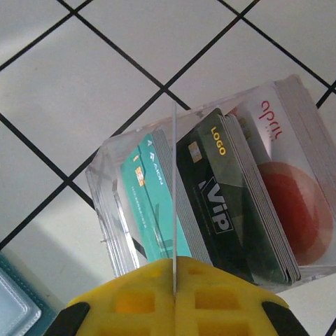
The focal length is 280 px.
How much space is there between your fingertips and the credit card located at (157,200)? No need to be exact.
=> 6 cm
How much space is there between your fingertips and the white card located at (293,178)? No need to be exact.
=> 7 cm
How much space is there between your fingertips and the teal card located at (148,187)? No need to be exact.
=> 7 cm
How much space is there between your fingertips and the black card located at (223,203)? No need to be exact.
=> 6 cm
